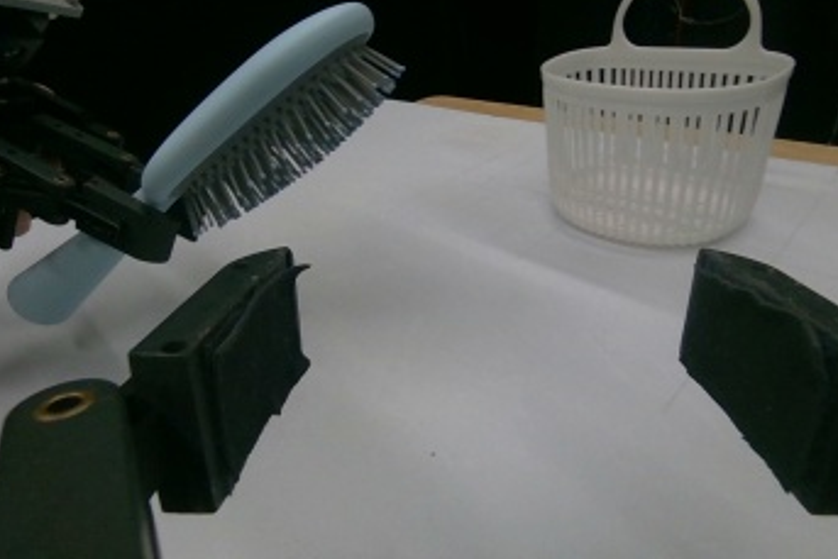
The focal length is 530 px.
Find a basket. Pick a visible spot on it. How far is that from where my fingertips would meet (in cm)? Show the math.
Where the fingertips would meet: pixel (490, 296), depth ≈ 11.2 cm
Basket: pixel (663, 113), depth ≈ 26.4 cm
Forward = object depth − fingertip depth = 26.4 − 11.2 = 15.2 cm
Right of the fingertips ≈ 9.8 cm
Down from the fingertips ≈ -8.2 cm
Total distance = √(forward² + right² + down²) = √(15.2² + 9.8² + (-8.2)²) = 19.9 cm
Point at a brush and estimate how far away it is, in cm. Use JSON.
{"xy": [304, 91], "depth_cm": 19.9}
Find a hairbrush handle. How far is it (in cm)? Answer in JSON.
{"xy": [47, 291], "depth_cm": 25.0}
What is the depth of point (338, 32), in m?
0.191
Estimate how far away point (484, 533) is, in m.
0.176
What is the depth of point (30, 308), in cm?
25.3
